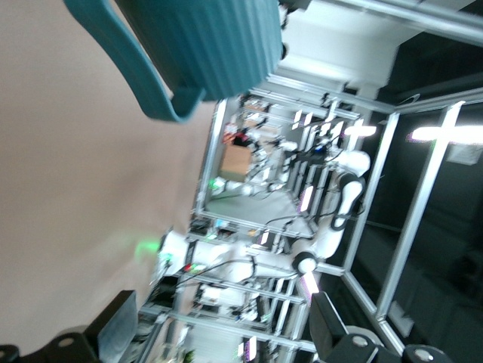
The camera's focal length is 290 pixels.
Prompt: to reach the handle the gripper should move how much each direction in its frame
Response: left: 1.8 inches, up: 5.1 inches and back: 1.7 inches

